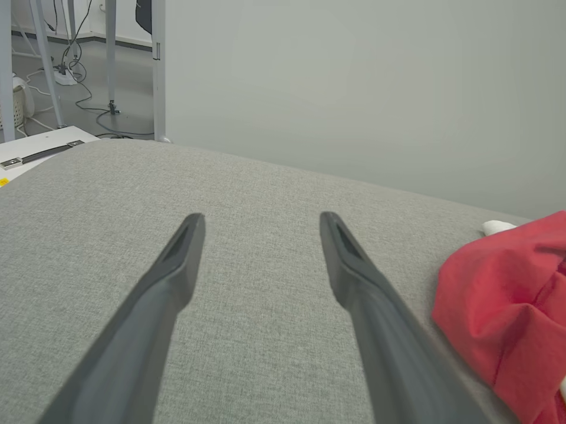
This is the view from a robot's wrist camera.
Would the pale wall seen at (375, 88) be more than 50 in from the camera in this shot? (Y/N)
N.
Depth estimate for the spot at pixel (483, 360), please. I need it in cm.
Roughly 20.5 cm.
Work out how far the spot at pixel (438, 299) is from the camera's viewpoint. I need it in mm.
Roughly 243 mm.
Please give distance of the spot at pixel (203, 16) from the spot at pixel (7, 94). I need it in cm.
Roughly 63.2 cm.
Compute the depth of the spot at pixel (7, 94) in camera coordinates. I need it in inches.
Roughly 26.8 in.
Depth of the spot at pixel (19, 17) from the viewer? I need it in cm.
Roughly 163.0 cm.
